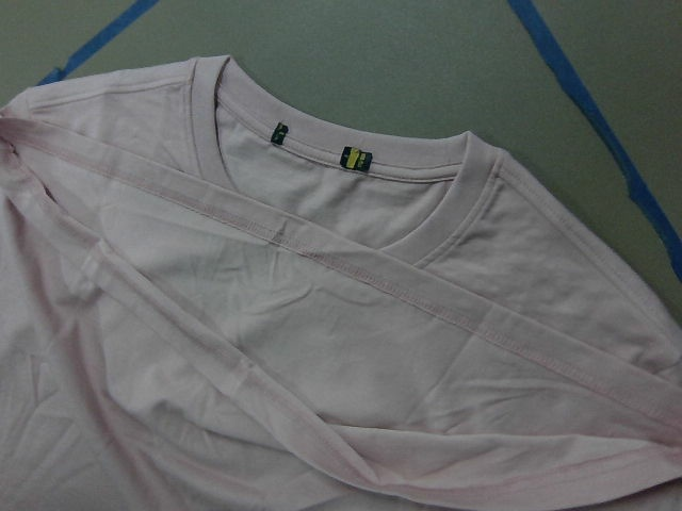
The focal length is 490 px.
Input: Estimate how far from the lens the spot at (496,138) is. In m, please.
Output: 0.270 meters
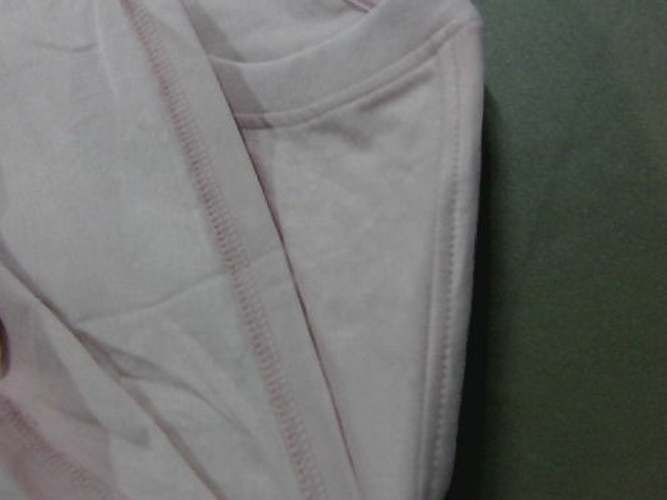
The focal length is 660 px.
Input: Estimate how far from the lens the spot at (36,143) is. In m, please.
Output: 0.237 meters
